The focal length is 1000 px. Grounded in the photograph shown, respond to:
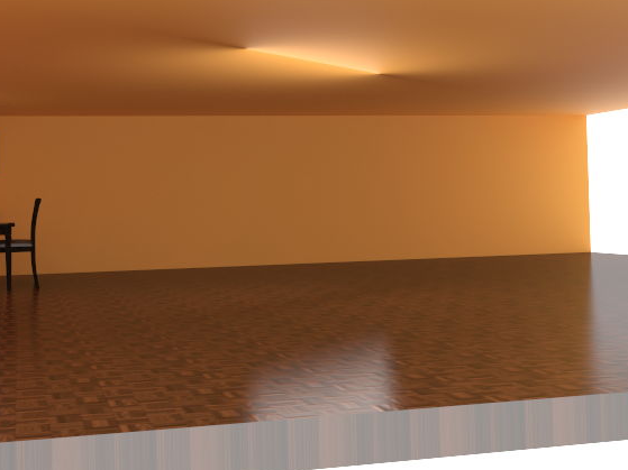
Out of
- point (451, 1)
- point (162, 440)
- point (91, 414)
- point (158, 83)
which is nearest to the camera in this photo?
point (162, 440)

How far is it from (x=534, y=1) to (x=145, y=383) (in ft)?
9.31

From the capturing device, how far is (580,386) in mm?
3699

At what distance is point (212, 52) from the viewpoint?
655 centimetres

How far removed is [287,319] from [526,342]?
1.66m

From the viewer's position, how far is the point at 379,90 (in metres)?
9.09

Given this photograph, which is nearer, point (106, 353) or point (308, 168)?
point (106, 353)

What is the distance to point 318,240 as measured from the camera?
1160cm

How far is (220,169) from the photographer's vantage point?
36.9 ft

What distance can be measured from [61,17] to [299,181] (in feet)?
21.2

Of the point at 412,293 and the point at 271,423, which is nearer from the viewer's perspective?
the point at 271,423

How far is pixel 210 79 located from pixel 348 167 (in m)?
3.98

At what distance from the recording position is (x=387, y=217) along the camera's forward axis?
11.8 m

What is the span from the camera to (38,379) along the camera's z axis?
4049mm

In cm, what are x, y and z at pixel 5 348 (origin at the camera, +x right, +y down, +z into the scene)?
(-155, 57, 499)

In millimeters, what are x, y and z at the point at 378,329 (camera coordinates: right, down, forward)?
(345, 509, 5449)

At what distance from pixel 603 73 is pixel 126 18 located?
180 inches

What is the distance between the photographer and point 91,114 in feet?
35.1

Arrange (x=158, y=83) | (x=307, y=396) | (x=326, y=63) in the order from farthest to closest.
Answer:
(x=158, y=83) → (x=326, y=63) → (x=307, y=396)

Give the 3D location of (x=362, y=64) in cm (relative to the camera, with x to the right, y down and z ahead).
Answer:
(36, -127, 735)

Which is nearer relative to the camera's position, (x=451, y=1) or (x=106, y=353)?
(x=106, y=353)

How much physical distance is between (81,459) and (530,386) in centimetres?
165

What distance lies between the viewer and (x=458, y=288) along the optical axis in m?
7.82
